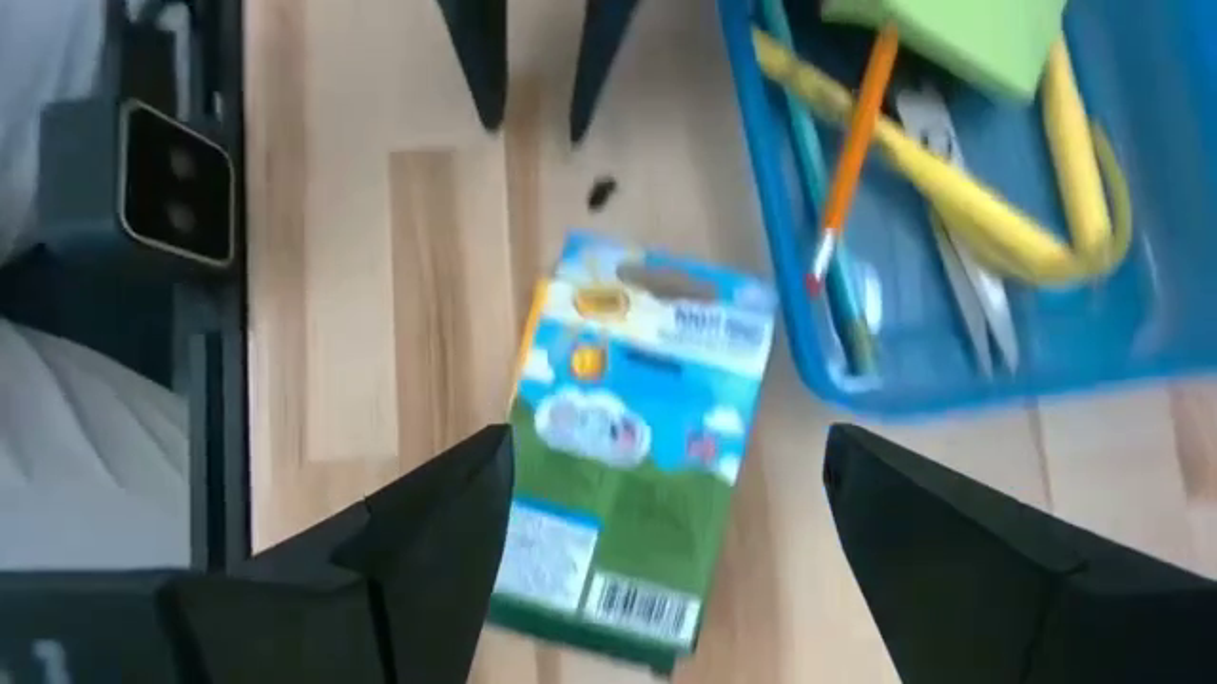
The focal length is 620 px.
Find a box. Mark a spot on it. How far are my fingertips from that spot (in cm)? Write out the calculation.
Where the fingertips would meet: pixel (676, 450), depth: about 10.9 cm
Box: pixel (649, 335), depth: about 18.7 cm
Ahead = object depth - fingertip depth = 18.7 - 10.9 = 7.8 cm
Right of the fingertips: about -0.1 cm
Down from the fingertips: about -2.1 cm
Total distance = sqrt(ahead^2 + right^2 + down^2) = sqrt(7.8^2 + (-0.1)^2 + (-2.1)^2) = 8.1 cm
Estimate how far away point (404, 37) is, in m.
0.231
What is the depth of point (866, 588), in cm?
9.2
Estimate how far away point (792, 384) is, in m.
0.211
